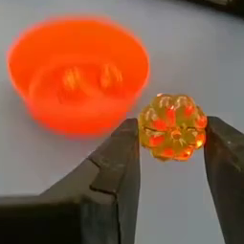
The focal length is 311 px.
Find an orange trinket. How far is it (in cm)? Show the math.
Pixel: (171, 125)
Opposite edges: (170, 160), (174, 94)
Span in the image = sqrt((174 - 170)^2 + (160 - 94)^2) = 66 px
Physical span ≈ 2.1 cm
Distance from the camera = focal length * physical span / span in the image = 311 * 2.1 / 66 = 9.9 cm
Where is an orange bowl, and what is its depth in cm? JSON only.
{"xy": [79, 75], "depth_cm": 29.6}
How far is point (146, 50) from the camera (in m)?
0.36
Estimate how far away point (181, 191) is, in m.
0.24
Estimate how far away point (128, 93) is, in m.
0.28
